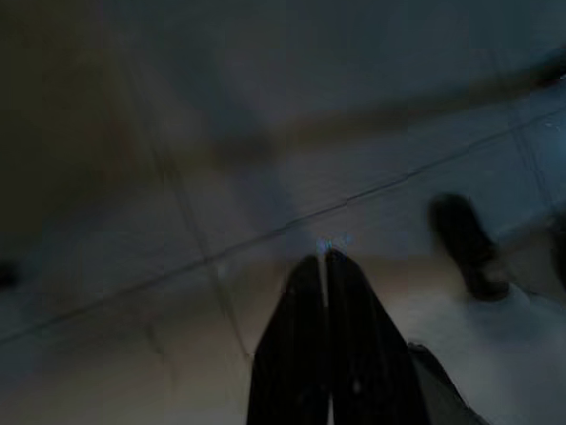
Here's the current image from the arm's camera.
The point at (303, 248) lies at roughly 26 in from the camera.
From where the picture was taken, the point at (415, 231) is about 26 in away.
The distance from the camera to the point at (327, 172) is 26 in.
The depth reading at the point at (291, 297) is 3 in.
